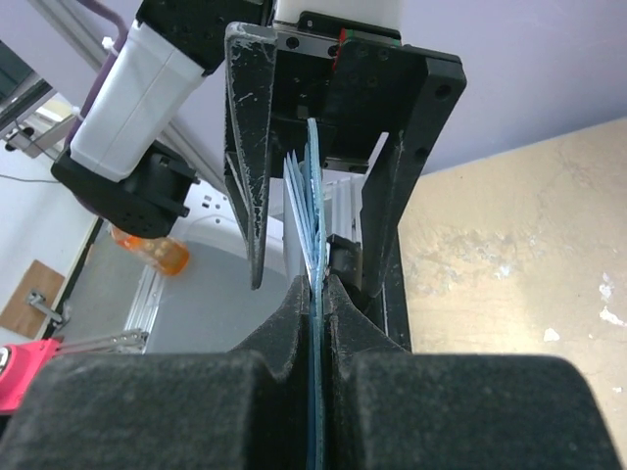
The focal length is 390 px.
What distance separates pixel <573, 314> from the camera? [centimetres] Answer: 48.6 cm
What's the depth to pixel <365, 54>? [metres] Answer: 0.175 m
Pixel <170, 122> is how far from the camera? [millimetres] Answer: 689 mm
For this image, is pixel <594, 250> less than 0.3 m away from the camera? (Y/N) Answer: N
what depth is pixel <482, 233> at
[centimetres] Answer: 60.7 cm
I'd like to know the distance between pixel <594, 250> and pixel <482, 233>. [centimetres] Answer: 14.8 cm
